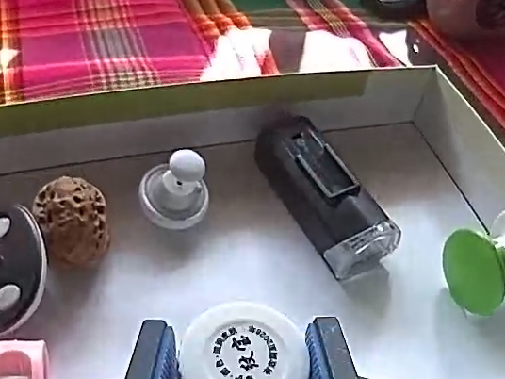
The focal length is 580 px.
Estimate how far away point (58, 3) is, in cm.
31.4
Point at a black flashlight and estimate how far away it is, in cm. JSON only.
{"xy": [325, 199], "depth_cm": 21.0}
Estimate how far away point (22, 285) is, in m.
0.166
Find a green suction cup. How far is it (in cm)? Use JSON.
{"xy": [476, 270], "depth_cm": 19.7}
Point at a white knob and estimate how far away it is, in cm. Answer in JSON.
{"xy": [177, 189], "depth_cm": 20.4}
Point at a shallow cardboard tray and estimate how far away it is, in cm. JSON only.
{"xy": [464, 133], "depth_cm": 24.2}
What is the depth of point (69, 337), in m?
0.180
